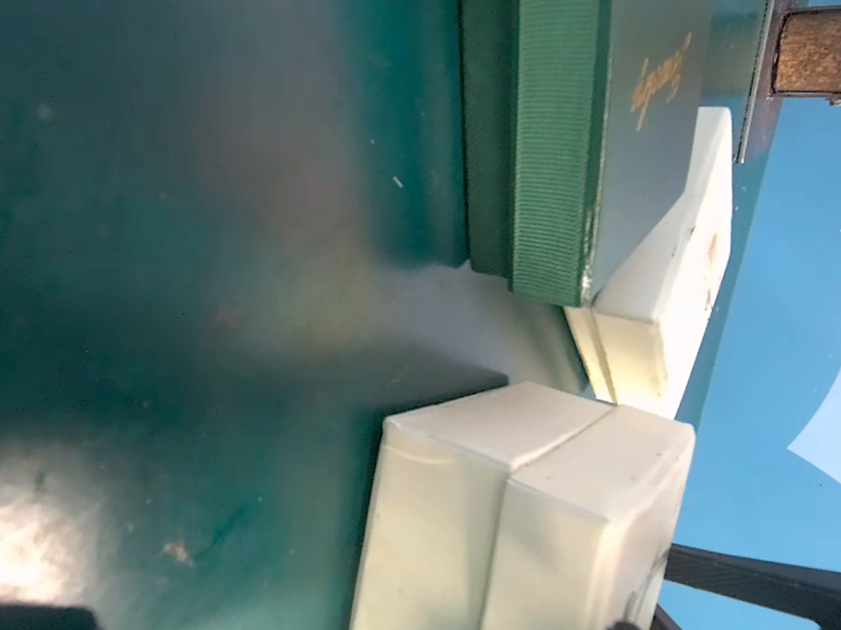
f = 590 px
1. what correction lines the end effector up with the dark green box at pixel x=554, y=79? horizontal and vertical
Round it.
Right 4 centimeters, up 7 centimeters
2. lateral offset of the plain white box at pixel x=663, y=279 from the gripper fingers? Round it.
Right 10 centimeters
